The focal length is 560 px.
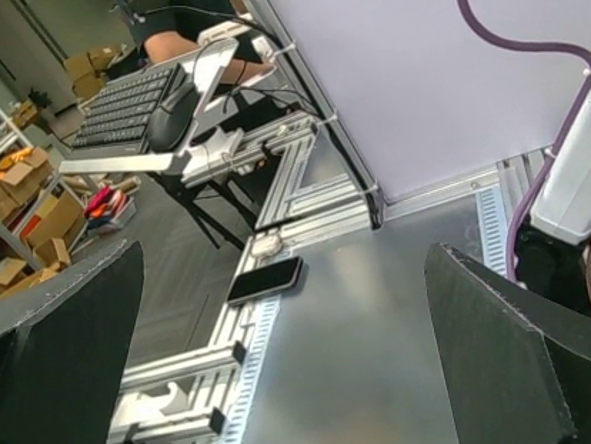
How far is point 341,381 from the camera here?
2.409 ft

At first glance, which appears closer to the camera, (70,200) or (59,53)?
(70,200)

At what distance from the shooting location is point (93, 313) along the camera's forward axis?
114mm

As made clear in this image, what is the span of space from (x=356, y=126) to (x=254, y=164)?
604mm

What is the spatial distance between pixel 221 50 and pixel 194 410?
49.5 centimetres

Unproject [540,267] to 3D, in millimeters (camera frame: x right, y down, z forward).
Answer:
(245, 45, 563)

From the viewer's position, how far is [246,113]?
61.55 inches

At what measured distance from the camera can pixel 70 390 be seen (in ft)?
0.34

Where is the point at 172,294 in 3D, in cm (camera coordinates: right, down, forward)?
(-63.2, 36.8, 288.8)

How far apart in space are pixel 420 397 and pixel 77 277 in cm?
60.8

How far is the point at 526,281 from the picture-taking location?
23.04 inches

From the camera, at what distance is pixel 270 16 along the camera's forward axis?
2.609 feet

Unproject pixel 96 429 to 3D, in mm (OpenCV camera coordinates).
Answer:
(-41, 43, 118)

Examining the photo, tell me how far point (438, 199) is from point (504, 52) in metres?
0.25

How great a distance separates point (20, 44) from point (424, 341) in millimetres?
5671

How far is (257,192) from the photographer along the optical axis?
5.195ft

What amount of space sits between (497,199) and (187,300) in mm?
2140

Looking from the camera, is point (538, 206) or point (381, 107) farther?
point (381, 107)

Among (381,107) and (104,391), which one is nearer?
(104,391)

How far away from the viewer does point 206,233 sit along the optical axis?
296.9 cm

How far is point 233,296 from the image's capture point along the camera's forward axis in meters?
0.99

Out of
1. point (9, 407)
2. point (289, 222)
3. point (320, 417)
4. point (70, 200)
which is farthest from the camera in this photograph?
point (70, 200)

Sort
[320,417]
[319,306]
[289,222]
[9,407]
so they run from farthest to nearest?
[289,222] → [319,306] → [320,417] → [9,407]
